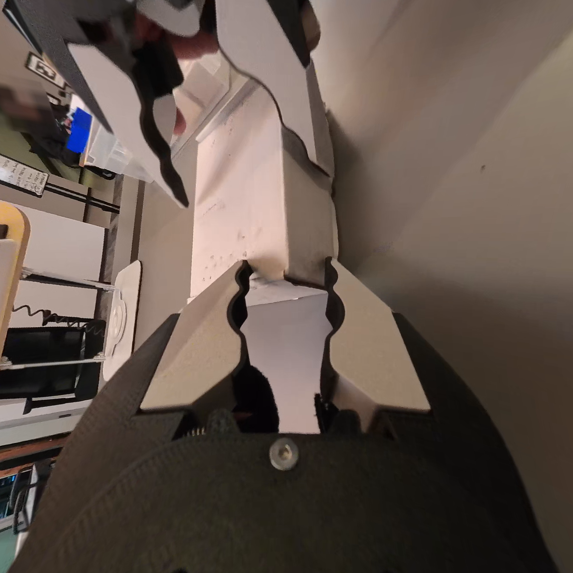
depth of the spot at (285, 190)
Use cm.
about 13.6 centimeters
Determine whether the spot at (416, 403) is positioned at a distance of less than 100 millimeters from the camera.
yes
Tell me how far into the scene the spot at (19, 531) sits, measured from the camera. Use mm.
about 1258 millimeters
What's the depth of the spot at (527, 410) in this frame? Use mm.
about 97 millimeters
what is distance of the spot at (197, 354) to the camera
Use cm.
about 7.5 centimeters
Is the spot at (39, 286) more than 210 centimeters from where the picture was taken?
yes
